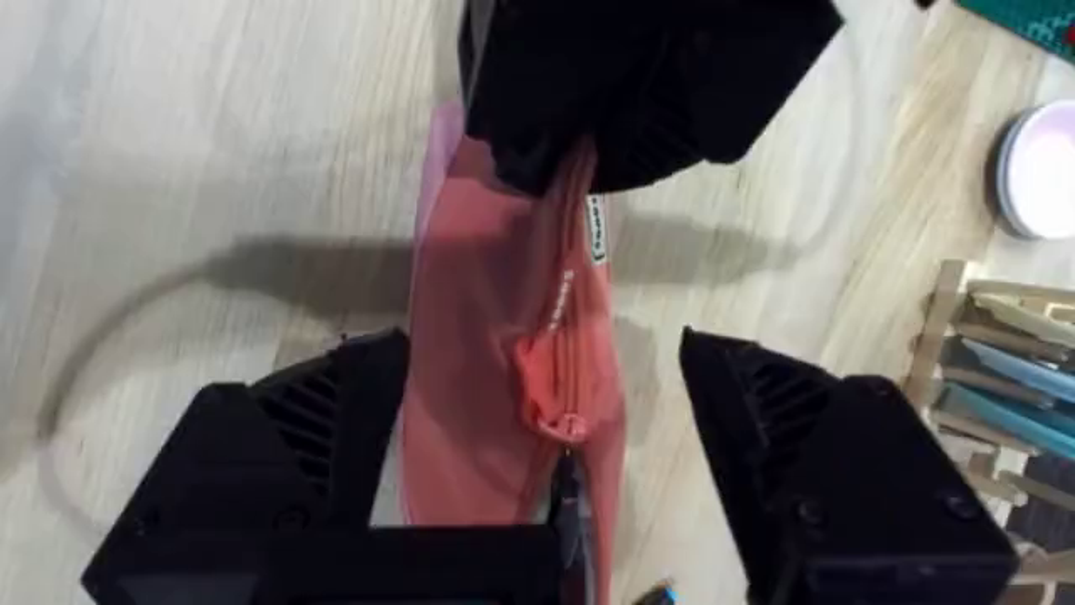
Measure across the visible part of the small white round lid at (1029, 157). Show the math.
Actual span ~ 7.4 cm
Endpoints: (1029, 108), (1029, 239)
Apparent span = 239 - 108 = 131 px
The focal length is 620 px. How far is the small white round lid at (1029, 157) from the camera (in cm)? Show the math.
Distance = focal length * actual span / apparent span = 620 * 7.4 / 131 = 35.0 cm
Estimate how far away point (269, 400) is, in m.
0.136
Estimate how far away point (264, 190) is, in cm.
25.8
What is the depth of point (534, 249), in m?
0.204
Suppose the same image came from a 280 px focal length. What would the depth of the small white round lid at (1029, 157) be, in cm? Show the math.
Distance = focal length * actual span / apparent span = 280 * 7.4 / 131 = 15.8 cm
